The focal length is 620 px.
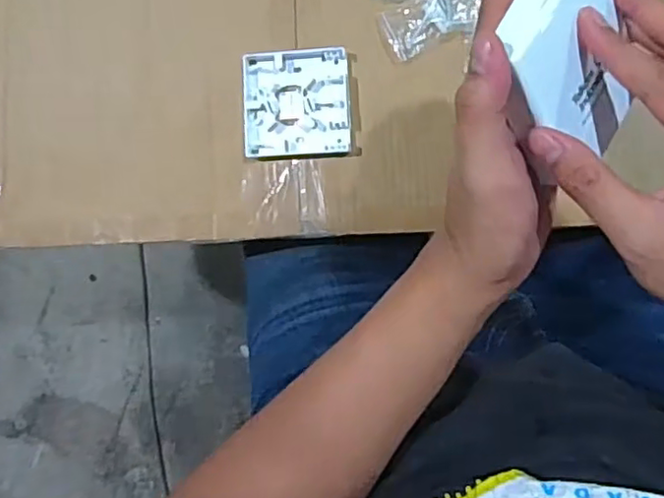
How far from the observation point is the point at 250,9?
519 mm

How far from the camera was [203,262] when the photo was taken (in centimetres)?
129.3

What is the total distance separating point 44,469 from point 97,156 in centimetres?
105.4

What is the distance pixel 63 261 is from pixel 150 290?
0.195 metres

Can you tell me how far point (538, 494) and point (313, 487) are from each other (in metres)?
0.115

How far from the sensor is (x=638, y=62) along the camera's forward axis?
0.249 meters

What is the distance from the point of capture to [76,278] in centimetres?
133.1

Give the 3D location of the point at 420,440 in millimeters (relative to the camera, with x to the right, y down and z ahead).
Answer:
(52, 105, 375)

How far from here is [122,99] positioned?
55.4 cm

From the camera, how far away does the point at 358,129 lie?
0.499 meters

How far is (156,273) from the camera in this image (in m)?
1.313

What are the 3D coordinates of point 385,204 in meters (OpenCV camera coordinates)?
(0.044, -0.039, 0.498)

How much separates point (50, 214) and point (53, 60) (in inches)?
5.55

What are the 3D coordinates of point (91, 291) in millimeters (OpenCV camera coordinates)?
(-494, 76, 1339)

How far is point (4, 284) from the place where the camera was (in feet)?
4.518

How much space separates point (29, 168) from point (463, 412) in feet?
1.418

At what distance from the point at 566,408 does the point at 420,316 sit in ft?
0.375

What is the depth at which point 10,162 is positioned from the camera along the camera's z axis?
56.5 centimetres
